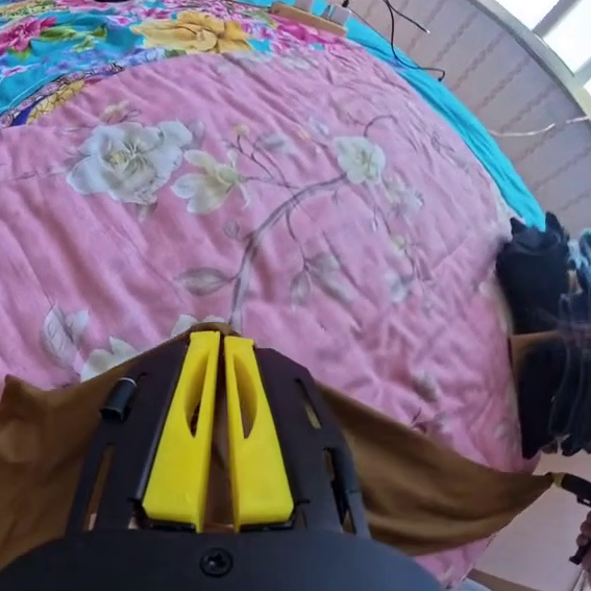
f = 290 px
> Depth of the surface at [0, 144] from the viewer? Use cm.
20.7
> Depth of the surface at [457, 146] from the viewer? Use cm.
58.6
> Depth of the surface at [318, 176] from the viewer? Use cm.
34.5
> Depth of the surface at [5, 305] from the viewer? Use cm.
16.3
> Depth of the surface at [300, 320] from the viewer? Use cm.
27.6
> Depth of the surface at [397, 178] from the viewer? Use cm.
41.9
